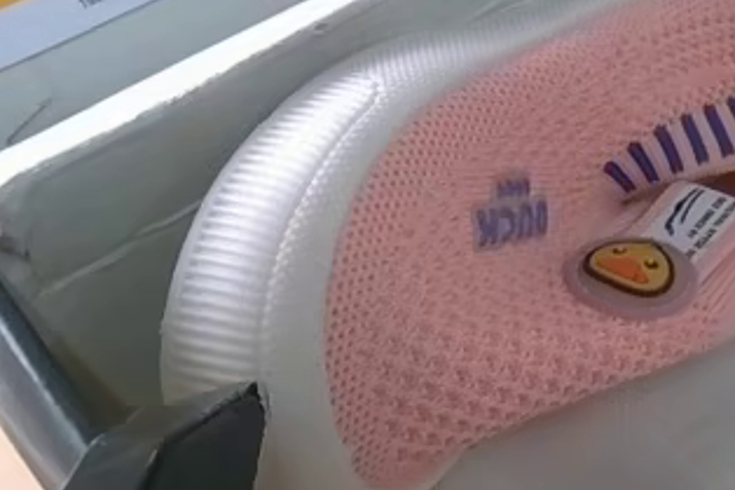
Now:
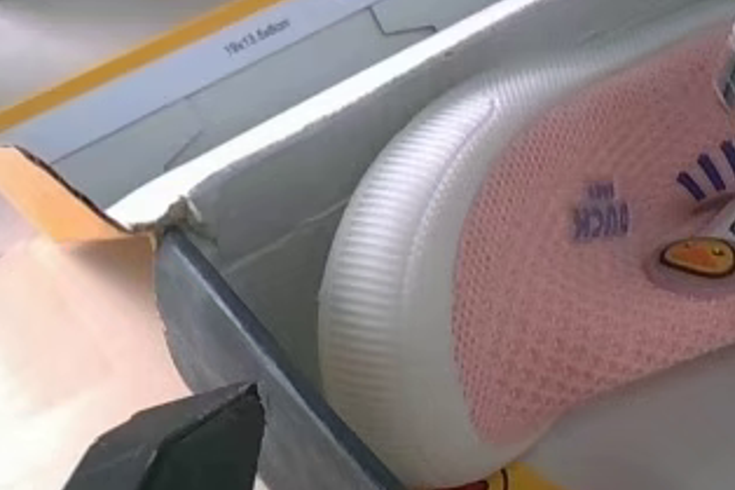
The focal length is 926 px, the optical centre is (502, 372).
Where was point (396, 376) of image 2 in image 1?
hidden
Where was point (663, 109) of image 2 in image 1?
[582, 91]
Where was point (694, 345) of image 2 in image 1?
[620, 372]
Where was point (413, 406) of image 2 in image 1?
[278, 466]
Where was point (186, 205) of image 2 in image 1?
out of view
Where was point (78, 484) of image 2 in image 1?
on the gripper
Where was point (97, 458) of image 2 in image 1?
on the gripper
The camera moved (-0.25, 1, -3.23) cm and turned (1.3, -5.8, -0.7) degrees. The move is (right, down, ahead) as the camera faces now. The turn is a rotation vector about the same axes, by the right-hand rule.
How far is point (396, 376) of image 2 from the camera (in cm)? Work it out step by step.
Match in image 1: hidden, so can't triangulate
Estimated depth ≈ 16.3 cm
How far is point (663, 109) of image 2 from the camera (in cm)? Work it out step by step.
Match in image 1: (582, 91)
Lens distortion: small
With the camera's turn undone = (582, 91) rotated by (-1.3, 5.8, 0.7) degrees = (680, 112)
Parallax in x = 680 − 663 = 17 px
Pixels from centre = 680 − 502 = 178 px
Depth = (focal length × move right − pixels from centre × move ahead) / parallax = (926 × (-0.25) − 178 × (-3.23)) / 17 = (-231.5 − (-574.94)) / 17 = 343.44 / 17 = 20.2 cm
